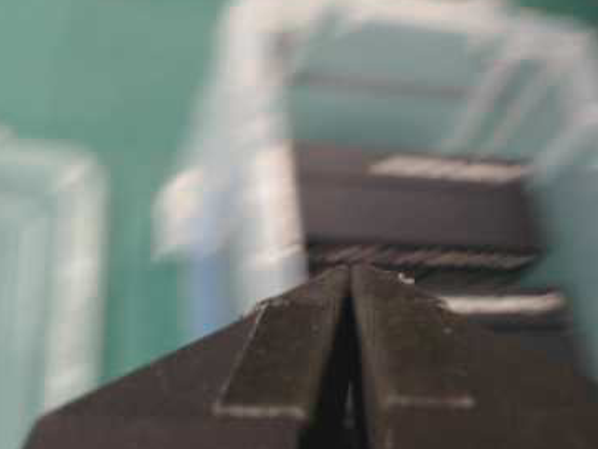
Question: depth of the surface at (x=233, y=80)
Use mm.
Answer: Approx. 454mm.

Question: Please report the distance between the lens and the surface at (x=217, y=276). Use mm.
Answer: Approx. 521mm.

Question: Seen from the camera, which is farther off, the surface at (x=303, y=73) or the surface at (x=126, y=53)?
Answer: The surface at (x=126, y=53).

Question: The surface at (x=217, y=276) from the surface at (x=562, y=340), distance in mm?
Answer: Approx. 167mm.

Question: Between the surface at (x=28, y=250) and the surface at (x=233, y=80), how far is it in mm?
Answer: Approx. 173mm.

Question: Taking 980mm as the threshold, is the surface at (x=28, y=250) beyond it from the camera? Reply YES or NO.
Answer: NO.

Question: Is the surface at (x=61, y=122) farther from the camera than the surface at (x=562, y=340), or is it the other way around?
Answer: The surface at (x=61, y=122).

